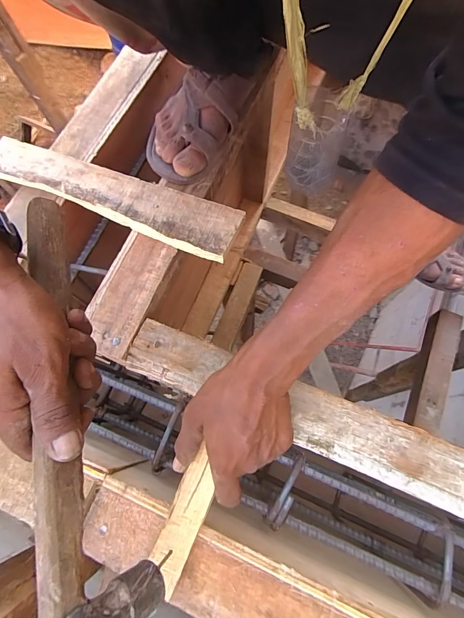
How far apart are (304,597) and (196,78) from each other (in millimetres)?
558

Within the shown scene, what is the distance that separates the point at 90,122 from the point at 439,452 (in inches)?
23.06

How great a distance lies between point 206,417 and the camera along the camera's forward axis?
0.29 meters

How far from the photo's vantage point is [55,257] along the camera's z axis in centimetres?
26.6

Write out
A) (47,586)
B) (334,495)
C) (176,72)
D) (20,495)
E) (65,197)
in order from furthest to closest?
(334,495)
(176,72)
(65,197)
(20,495)
(47,586)

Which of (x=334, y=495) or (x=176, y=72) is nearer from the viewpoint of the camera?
(x=176, y=72)

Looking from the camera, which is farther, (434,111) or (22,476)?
(22,476)

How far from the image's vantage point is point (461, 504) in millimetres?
295

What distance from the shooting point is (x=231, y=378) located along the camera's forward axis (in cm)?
28.6

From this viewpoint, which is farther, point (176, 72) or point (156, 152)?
point (176, 72)

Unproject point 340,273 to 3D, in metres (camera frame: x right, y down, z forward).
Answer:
(0.080, -0.026, 0.241)

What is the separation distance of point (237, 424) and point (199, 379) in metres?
0.08

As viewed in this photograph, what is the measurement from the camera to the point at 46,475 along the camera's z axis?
0.20 m

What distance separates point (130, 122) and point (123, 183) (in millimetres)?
145

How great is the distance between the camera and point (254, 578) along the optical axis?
286 millimetres

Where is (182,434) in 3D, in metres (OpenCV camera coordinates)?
(-0.045, 0.114, 0.300)

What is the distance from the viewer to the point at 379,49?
1.043ft

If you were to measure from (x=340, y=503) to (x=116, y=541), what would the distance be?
473mm

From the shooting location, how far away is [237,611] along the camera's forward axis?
27.9 cm

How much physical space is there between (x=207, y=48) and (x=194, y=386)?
32.4 cm

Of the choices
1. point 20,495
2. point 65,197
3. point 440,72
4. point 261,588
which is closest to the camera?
point 440,72

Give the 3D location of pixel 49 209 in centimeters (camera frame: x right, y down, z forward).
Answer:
(-15.3, -8.4, 27.7)

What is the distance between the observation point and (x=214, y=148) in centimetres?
41.0
